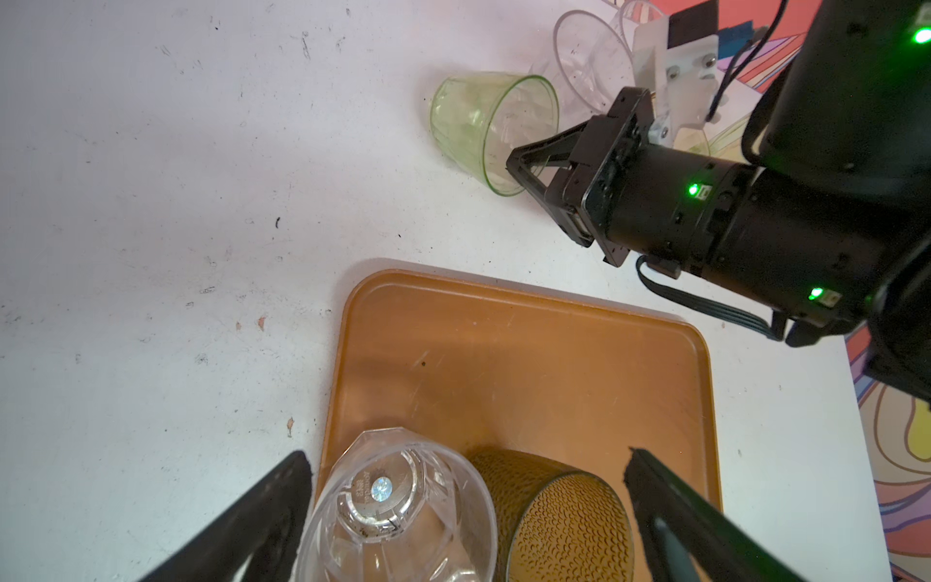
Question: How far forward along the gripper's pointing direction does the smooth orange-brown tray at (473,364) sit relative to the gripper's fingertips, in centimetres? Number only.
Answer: 14.1

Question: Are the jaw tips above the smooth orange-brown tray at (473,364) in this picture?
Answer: no

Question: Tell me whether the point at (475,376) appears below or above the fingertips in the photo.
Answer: above

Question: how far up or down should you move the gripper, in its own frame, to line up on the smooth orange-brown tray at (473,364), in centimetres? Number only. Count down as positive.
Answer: 7.9

